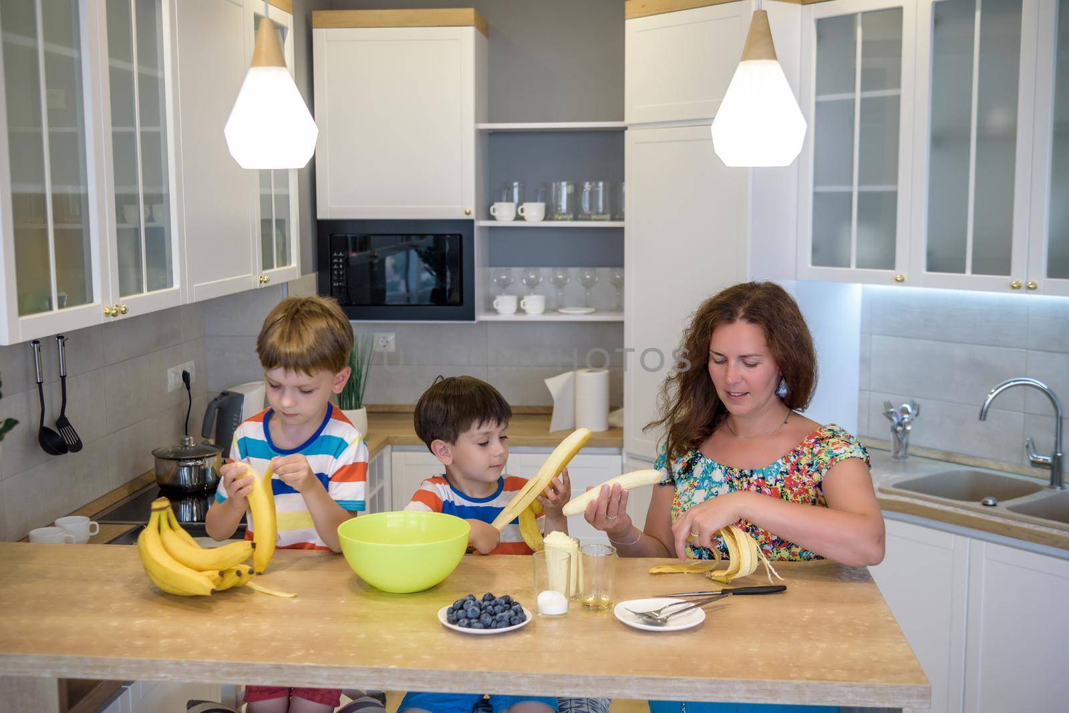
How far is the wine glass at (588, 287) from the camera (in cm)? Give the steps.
Edges: (590, 268), (586, 307)
Actual span ~ 16.8 cm
Span in the image = sqrt((590 - 586)**2 + (307 - 268)**2) = 39 px
Focal length ~ 1000 px
Distance from the camera = focal length * actual span / span in the image = 1000 * 16.8 / 39 = 430.8 cm
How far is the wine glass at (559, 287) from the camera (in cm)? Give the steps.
Edges: (557, 268), (557, 310)
Actual span ~ 18.2 cm
Span in the image = 310 - 268 = 42 px
Distance from the camera = focal length * actual span / span in the image = 1000 * 18.2 / 42 = 433.3 cm
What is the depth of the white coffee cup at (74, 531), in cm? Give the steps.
Edges: (54, 525), (99, 525)
Actual span ~ 11.5 cm
Span in the image = 99 - 54 = 45 px
Distance from the camera = focal length * actual span / span in the image = 1000 * 11.5 / 45 = 255.6 cm
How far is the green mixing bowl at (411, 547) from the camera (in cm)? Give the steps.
Edges: (339, 541), (469, 541)
Actual span ~ 21.0 cm
Span in the image = 469 - 339 = 130 px
Distance from the camera = focal length * actual span / span in the image = 1000 * 21.0 / 130 = 161.5 cm
